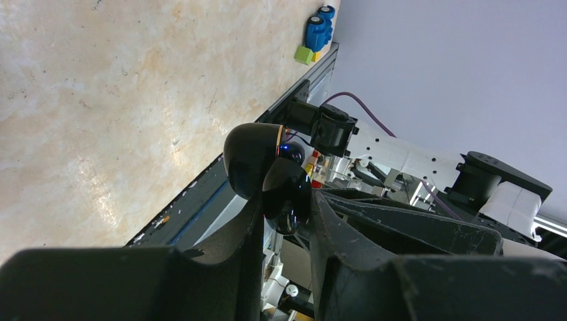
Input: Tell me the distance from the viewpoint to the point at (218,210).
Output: About 0.48 m
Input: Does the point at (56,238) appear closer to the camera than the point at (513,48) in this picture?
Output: Yes
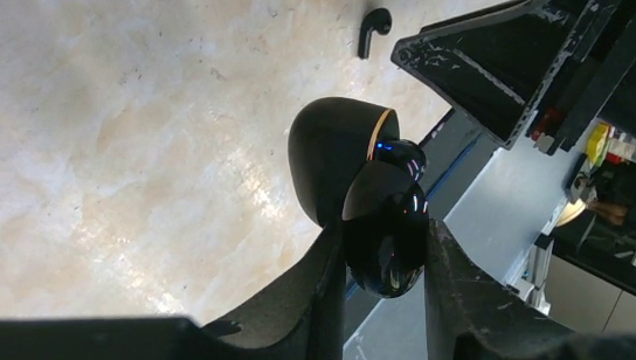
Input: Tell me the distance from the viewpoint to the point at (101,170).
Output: About 0.21 m
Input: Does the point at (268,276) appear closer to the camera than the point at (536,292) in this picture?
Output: Yes
